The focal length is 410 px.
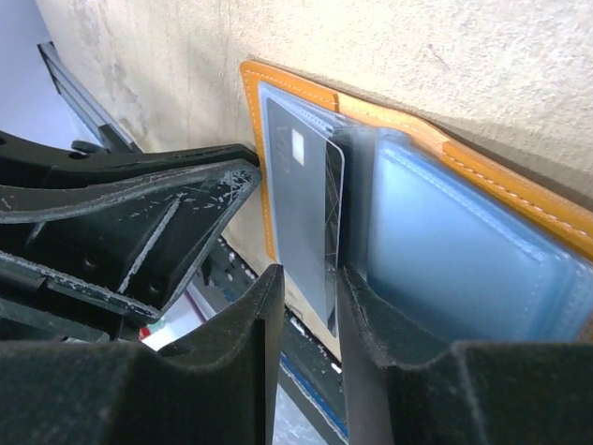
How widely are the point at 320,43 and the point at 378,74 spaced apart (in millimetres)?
25

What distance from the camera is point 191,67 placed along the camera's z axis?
20.9 centimetres

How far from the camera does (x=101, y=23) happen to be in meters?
0.296

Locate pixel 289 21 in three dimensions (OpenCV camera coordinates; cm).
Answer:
(-0.2, -6.6, 13.3)

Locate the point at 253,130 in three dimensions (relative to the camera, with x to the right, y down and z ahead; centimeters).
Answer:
(-1.9, -4.0, 18.0)

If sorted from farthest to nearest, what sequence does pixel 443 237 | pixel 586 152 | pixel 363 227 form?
pixel 363 227, pixel 443 237, pixel 586 152

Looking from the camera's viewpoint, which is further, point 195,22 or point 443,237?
point 195,22

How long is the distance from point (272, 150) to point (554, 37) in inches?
4.26

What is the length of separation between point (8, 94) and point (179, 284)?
0.505m

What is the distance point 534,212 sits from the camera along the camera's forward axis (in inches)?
3.47

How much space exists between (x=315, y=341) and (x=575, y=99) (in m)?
0.201

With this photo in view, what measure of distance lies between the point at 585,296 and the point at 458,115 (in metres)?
0.050

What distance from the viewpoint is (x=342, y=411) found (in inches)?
10.14

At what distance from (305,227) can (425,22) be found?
3.52 inches

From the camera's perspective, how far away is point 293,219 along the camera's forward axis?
172mm

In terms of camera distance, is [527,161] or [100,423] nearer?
[100,423]

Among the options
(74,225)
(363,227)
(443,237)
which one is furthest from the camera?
(74,225)

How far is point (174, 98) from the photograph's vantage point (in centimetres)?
24.7

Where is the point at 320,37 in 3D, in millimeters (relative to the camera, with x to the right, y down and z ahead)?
(8, -57, 125)

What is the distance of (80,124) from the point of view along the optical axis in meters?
0.539

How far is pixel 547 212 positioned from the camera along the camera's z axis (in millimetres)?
86

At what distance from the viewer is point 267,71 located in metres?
0.152

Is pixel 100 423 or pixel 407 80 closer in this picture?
pixel 100 423
